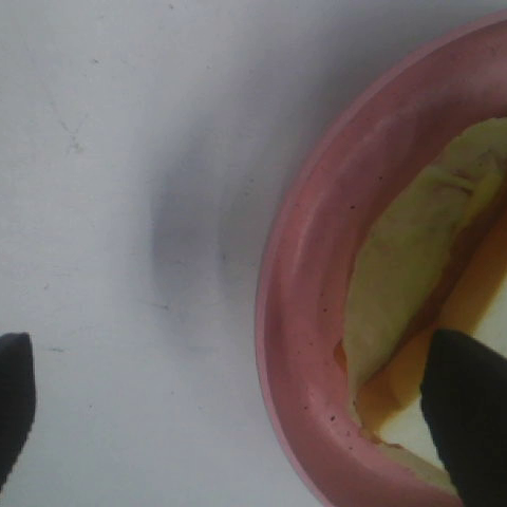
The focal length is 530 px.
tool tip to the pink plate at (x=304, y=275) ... 0.090 meters.
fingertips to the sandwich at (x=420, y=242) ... Right by 0.070 meters, up by 0.001 meters, forward by 0.073 meters.
